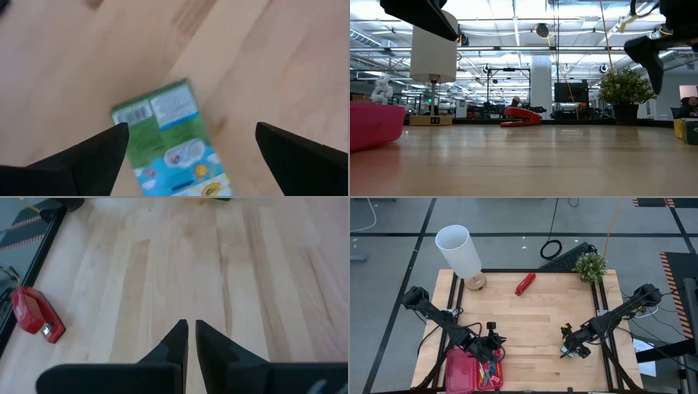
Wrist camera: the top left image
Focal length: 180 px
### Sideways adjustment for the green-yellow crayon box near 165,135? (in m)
left by 0.018 m

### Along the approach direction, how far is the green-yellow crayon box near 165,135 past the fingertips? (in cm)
about 3.0 cm

